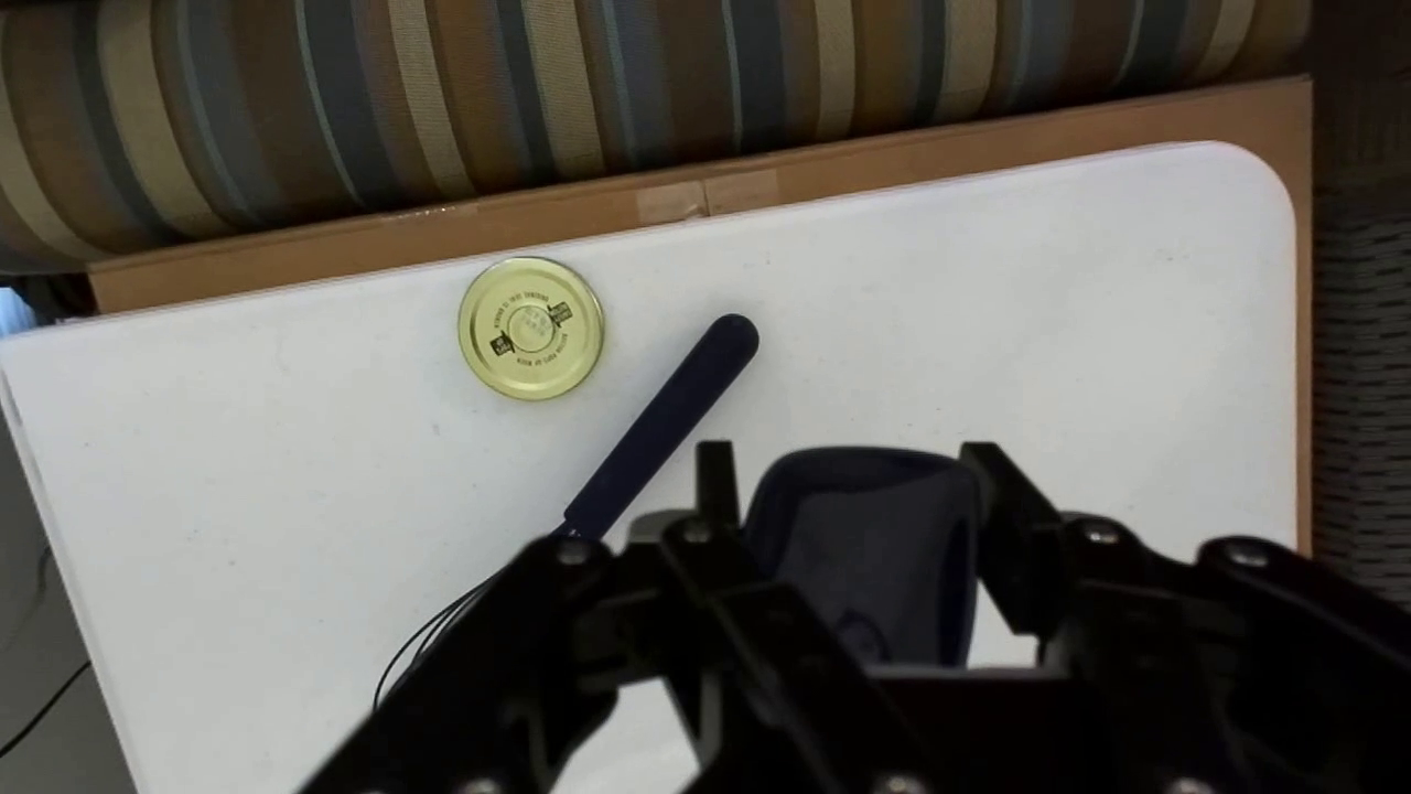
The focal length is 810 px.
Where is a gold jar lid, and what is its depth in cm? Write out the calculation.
Position in the image: (531, 312)
Opposite edges: (459, 328), (603, 328)
Apparent size = 603 - 459 = 144 px
Physical size ~ 6.6 cm
Depth = focal length * physical size / apparent size = 810 * 6.6 / 144 = 37.1 cm
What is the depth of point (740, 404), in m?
0.393
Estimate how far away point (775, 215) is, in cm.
37.9
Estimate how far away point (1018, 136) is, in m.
0.402
